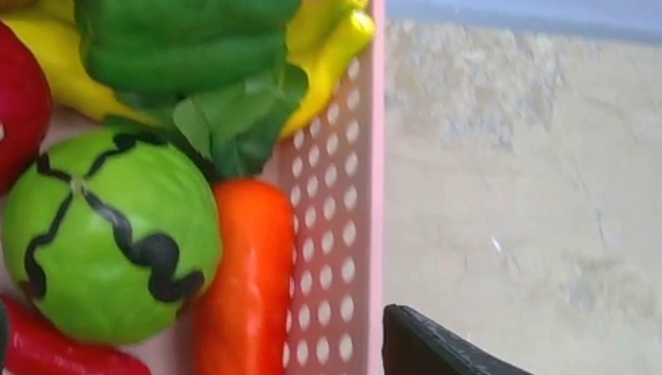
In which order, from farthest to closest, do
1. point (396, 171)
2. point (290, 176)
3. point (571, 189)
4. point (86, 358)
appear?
point (571, 189) > point (396, 171) > point (290, 176) > point (86, 358)

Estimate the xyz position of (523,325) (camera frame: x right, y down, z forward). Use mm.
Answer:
(107, 79, 381)

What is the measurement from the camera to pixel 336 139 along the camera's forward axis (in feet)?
0.929

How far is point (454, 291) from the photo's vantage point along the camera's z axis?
0.365m

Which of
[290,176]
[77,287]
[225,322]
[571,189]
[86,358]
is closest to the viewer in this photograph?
[77,287]

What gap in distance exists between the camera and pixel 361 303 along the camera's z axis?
0.783 feet

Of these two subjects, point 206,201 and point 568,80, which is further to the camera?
point 568,80

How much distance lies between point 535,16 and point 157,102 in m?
0.313

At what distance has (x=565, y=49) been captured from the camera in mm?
476

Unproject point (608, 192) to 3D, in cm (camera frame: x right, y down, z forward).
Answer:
(17.8, 0.4, 45.1)

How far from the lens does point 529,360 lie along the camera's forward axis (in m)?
0.376

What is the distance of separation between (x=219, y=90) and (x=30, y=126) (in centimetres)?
7.8

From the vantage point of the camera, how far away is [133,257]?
7.82 inches

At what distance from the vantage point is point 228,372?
25.1 centimetres

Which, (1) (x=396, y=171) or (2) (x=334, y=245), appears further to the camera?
(1) (x=396, y=171)

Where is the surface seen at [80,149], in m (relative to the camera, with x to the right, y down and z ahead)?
(-0.086, -0.013, 0.209)

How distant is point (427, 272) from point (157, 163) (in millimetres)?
189

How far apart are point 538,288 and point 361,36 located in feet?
0.683

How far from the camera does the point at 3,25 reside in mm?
214

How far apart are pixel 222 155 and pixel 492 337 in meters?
0.195

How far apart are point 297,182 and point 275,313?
6.5 cm

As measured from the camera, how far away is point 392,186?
0.365 m

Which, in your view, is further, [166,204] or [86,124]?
[86,124]
